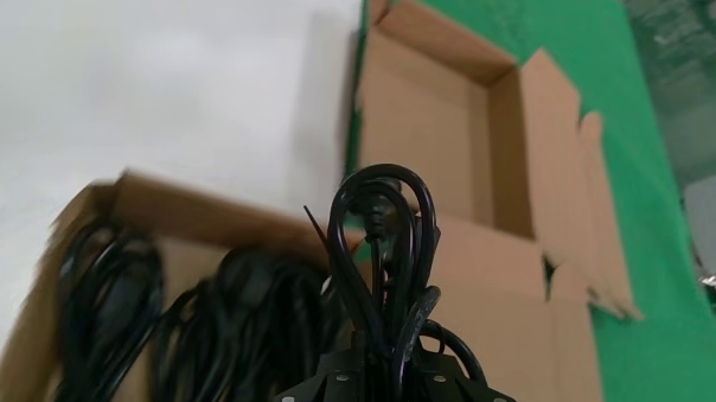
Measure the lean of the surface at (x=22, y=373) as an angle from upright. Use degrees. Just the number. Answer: 20
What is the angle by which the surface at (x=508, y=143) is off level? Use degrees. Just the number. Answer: 81
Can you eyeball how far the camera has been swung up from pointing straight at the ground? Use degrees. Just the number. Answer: 37
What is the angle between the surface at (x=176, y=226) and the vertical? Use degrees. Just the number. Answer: 13
